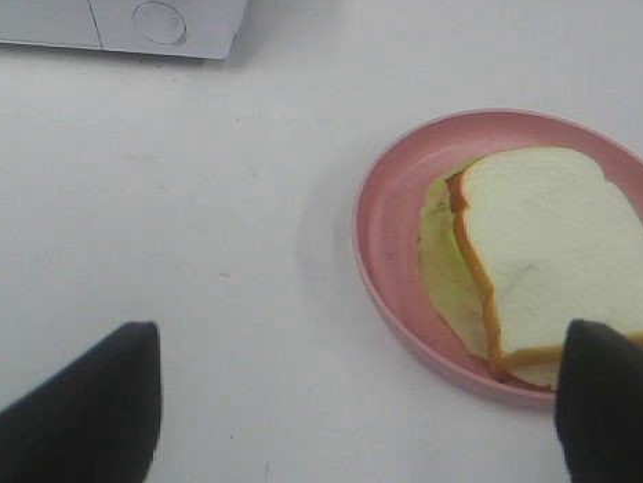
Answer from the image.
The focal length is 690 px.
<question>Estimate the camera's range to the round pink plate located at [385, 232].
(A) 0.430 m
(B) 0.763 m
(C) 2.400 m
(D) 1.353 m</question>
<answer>A</answer>
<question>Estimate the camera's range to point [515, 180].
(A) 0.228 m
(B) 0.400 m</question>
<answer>B</answer>
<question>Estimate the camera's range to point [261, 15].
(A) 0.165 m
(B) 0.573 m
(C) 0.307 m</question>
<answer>B</answer>
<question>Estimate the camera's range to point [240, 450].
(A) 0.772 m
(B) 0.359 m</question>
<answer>B</answer>
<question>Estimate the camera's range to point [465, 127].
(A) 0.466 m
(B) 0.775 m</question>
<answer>A</answer>
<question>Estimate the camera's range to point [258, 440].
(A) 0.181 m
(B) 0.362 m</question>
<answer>B</answer>
